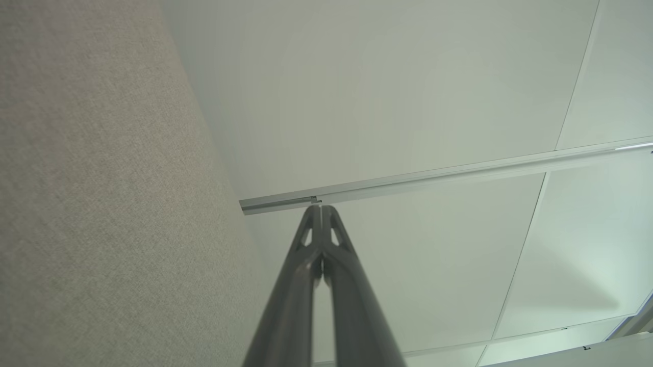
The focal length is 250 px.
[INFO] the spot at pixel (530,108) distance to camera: 29.8 inches
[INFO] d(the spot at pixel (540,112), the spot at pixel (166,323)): 41.6 inches
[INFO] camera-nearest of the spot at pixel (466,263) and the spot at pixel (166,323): the spot at pixel (166,323)
